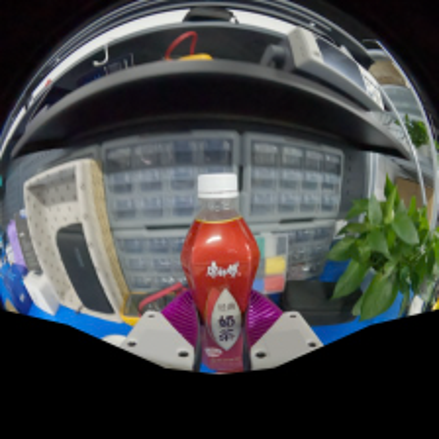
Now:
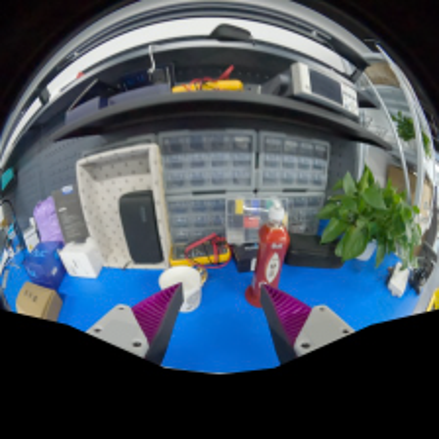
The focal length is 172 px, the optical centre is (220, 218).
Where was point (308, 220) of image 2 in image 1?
[313, 257]
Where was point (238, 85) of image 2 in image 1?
[204, 59]
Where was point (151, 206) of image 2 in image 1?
[85, 248]
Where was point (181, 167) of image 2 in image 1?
[129, 191]
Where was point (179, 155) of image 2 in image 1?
[126, 173]
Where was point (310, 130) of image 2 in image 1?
[314, 137]
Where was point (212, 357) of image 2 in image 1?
out of view
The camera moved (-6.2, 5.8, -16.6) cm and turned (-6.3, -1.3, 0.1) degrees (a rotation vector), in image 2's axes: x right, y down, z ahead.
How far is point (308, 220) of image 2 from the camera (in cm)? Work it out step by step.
Same point in image 1: (313, 257)
Lens distortion: too large to triangulate
Depth ≈ 59.5 cm
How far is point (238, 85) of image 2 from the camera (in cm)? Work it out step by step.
Same point in image 1: (204, 59)
Lens distortion: too large to triangulate
Depth ≈ 30.4 cm
